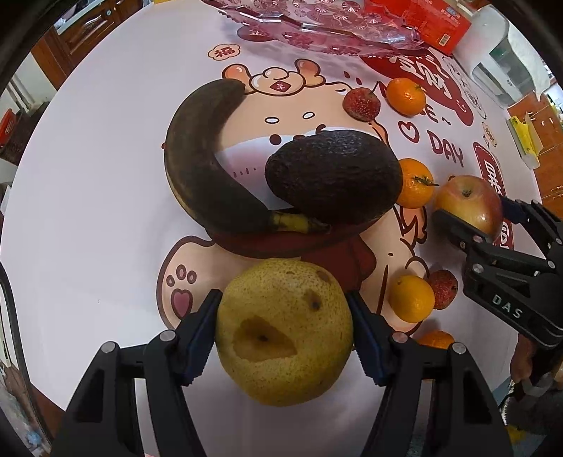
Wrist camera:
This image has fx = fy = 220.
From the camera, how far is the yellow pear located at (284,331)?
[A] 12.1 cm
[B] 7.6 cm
[B]
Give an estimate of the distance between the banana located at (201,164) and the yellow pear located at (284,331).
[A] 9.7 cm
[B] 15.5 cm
[A]
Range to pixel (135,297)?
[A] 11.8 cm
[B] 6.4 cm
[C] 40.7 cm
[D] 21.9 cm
[A]
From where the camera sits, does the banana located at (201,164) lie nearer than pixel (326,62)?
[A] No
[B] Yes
[B]
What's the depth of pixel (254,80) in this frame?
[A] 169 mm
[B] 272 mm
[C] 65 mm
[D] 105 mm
[A]
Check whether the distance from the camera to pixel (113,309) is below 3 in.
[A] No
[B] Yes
[A]
